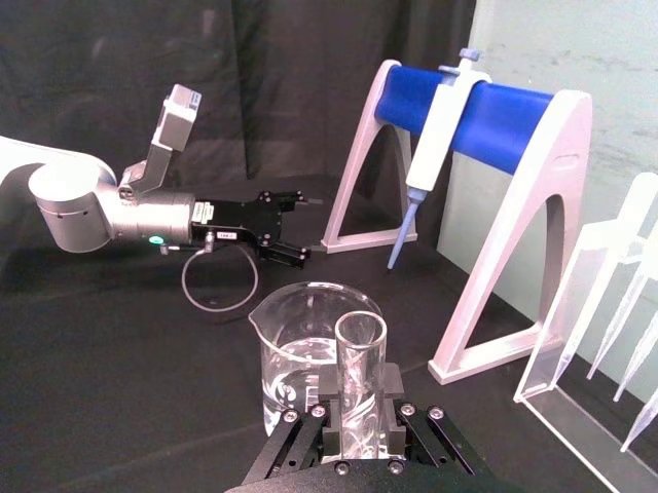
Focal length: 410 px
Distance of the spot at 477,37 from the lens? A rough figure will do. It's roughly 840mm from the lens.
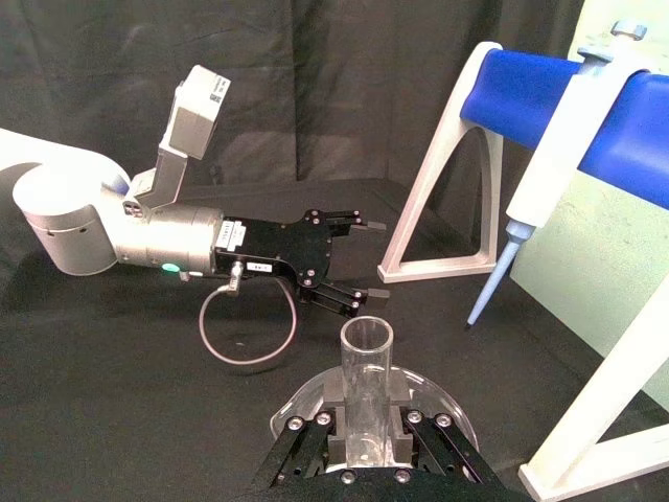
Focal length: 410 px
Distance of the spot at 88,402 from the lens? A rough figure will do. It's roughly 335mm from the lens.
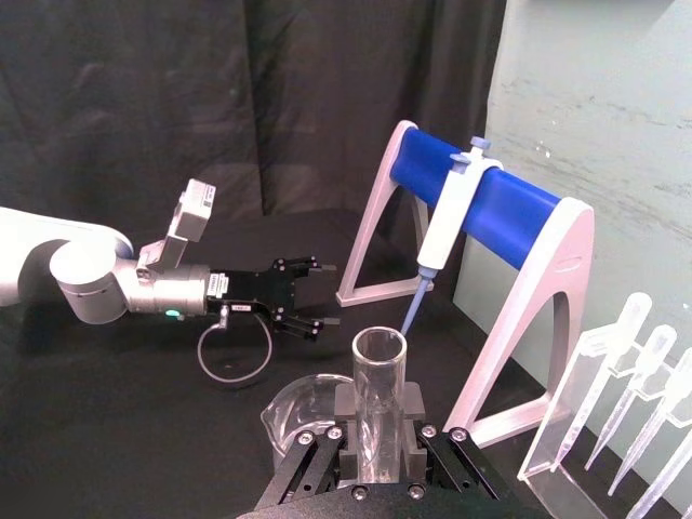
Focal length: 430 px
Distance of the spot at 444,327 from the lens? A rough figure will do. It's roughly 626mm from the lens.
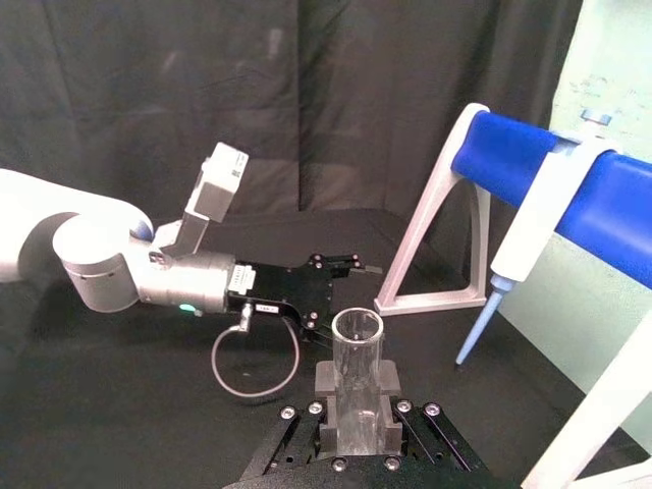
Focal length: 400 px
Distance of the spot at 85,297 from the lens? A rough figure will do. It's roughly 367mm from the lens.
